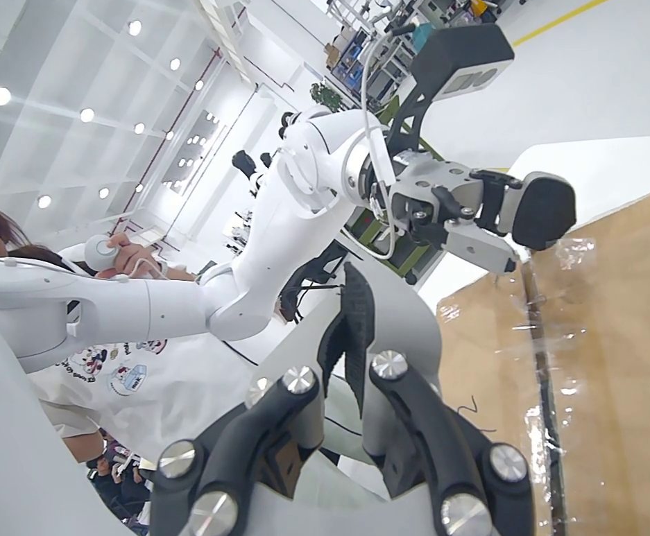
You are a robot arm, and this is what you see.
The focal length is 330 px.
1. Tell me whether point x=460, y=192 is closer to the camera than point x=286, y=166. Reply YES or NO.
YES
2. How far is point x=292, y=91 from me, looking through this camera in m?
~6.30 m
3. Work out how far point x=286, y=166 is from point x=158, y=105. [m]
~6.90 m
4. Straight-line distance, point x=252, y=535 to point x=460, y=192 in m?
~0.26 m
